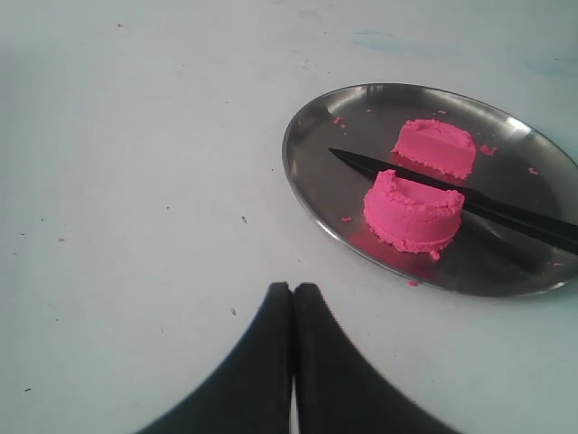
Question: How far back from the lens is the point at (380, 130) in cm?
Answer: 42.7 cm.

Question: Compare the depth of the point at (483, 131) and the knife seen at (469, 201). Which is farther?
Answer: The point at (483, 131).

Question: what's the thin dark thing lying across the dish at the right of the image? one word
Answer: knife

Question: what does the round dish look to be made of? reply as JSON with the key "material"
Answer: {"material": "metal"}

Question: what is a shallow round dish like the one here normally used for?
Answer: holding or serving food

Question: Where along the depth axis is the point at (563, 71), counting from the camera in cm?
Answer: 58.0 cm.

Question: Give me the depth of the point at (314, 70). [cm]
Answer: 50.8 cm.

